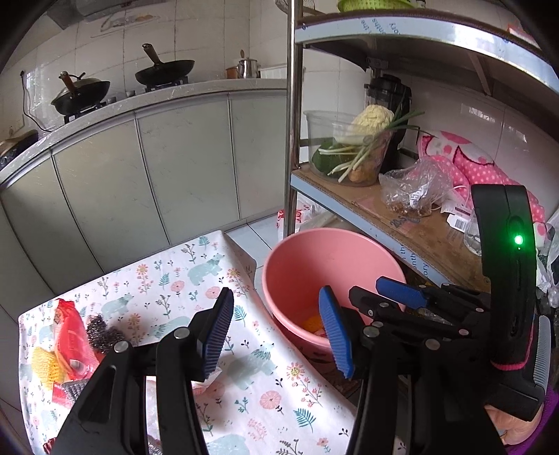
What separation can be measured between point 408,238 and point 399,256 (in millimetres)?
45

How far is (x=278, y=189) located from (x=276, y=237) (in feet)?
0.88

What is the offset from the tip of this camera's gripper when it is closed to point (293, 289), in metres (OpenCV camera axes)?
(0.030, 0.067, 0.284)

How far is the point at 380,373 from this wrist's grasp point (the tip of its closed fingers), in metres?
0.08

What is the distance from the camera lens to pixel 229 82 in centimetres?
70.4

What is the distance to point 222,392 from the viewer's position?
186 millimetres

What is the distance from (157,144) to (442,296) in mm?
935

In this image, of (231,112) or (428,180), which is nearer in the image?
(428,180)

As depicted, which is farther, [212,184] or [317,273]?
[212,184]

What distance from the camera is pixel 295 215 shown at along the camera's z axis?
2.173 feet

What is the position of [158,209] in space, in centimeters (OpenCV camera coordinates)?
(-53.6, -12.9, 85.0)

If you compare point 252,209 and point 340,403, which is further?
point 252,209

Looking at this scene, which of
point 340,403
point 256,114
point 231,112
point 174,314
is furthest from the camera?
point 256,114

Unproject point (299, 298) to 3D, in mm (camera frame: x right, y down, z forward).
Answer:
(45, 129, 445)

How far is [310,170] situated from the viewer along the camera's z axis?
0.53 meters

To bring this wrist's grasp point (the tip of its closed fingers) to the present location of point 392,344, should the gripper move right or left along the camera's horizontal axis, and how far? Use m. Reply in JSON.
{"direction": "right", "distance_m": 0.044}

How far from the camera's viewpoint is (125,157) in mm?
645

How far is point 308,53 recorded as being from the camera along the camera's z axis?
74.2 cm

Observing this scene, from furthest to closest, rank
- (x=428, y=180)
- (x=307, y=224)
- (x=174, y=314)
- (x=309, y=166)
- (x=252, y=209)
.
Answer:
(x=252, y=209) > (x=307, y=224) > (x=309, y=166) > (x=428, y=180) > (x=174, y=314)

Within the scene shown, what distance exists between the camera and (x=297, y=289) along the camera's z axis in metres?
0.43

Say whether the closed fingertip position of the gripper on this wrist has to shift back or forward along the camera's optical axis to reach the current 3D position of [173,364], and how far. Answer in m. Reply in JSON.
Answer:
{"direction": "back", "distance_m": 0.072}

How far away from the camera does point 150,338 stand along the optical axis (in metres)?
0.23

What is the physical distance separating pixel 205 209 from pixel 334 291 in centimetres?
76.9

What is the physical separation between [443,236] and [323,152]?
31.3cm

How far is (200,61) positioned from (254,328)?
1492 mm

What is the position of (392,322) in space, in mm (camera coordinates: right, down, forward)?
(69, 51, 110)

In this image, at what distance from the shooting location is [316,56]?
0.72 meters
